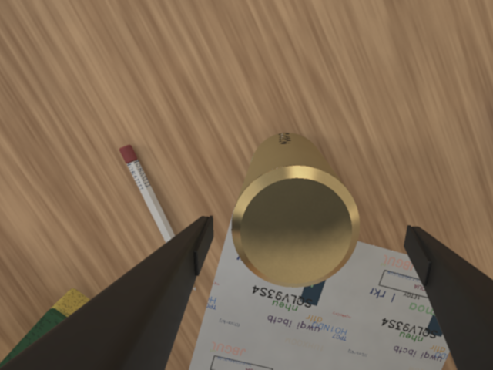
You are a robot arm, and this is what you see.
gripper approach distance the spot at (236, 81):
14cm.
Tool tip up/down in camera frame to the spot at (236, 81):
Up.
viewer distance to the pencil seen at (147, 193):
27cm.
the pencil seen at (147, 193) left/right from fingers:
Left: 11cm.
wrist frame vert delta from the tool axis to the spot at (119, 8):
Up: 9cm.
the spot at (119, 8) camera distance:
25cm.
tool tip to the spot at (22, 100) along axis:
13cm.
